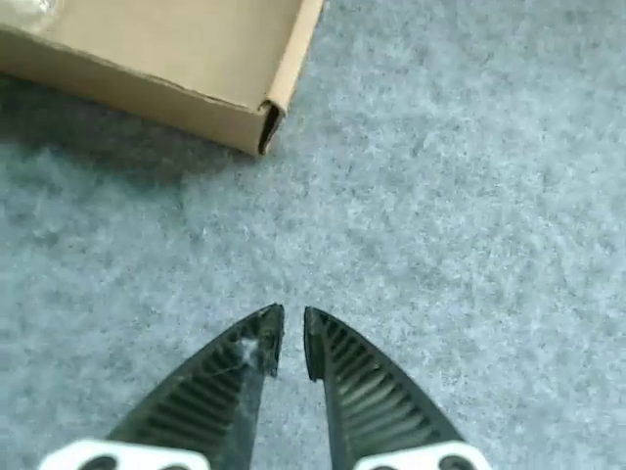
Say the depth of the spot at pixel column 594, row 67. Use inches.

Around 7.9 inches.

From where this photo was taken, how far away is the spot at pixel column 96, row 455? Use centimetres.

The spot at pixel column 96, row 455 sits about 7.1 centimetres away.

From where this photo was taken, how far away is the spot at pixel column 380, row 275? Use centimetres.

Around 16.0 centimetres.

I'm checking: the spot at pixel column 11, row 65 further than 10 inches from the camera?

No

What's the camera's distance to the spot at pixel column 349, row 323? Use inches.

Somewhere near 6.1 inches.

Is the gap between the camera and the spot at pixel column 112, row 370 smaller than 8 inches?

Yes

